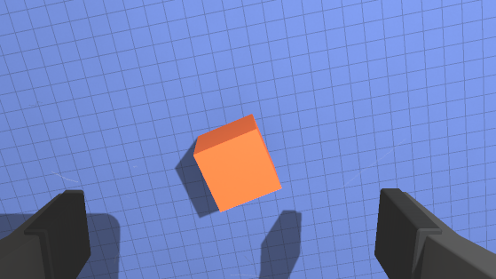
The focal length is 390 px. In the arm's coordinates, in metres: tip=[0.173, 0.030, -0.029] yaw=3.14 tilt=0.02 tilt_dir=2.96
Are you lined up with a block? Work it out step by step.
Block: pixel (236, 163)
Spot straight below the gripper: (229, 181)
Offset right in the picture ≈ 0.003 m
Offset up in the picture ≈ 0.008 m
Picture right, in the arm's axes = (cos(yaw), sin(yaw)) = (cos(3.14), sin(3.14)) = (-1.000, 0.002)
Picture up, in the arm's axes = (-sin(yaw), cos(yaw)) = (-0.002, -1.000)
Move = offset right * picture right + offset up * picture up = 0.003 * (-1.000, 0.002) + 0.008 * (-0.002, -1.000) = (-0.003, -0.008) m
Goal = tip + move = (0.173, 0.030) + (-0.003, -0.008) = (0.170, 0.022) m
Length of the move = sqrt((-0.003)^2 + (-0.008)^2) = 0.009 m
Lined up (within 0.02 m)? 0.009 < 0.02, so yes
